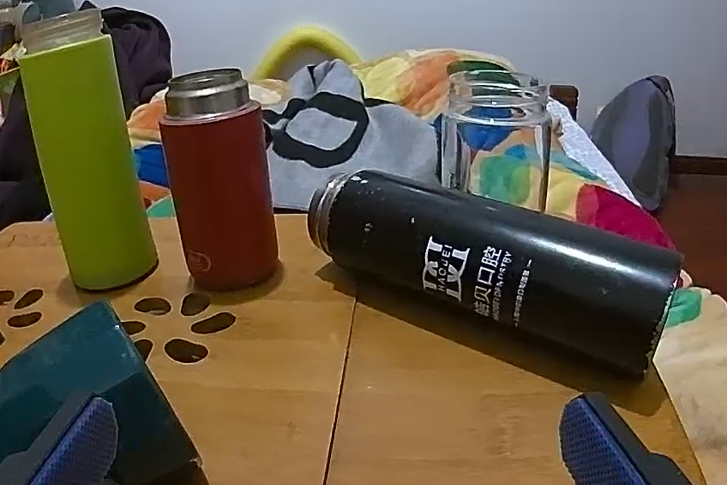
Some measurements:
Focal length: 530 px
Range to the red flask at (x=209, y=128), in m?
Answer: 0.277 metres
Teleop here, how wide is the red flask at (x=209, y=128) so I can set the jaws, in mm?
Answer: 58 millimetres
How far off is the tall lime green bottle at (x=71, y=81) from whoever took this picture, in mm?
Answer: 274 millimetres
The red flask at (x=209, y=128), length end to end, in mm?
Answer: 130 millimetres
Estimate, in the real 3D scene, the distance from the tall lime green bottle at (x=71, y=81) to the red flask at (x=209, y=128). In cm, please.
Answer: 9.3 centimetres
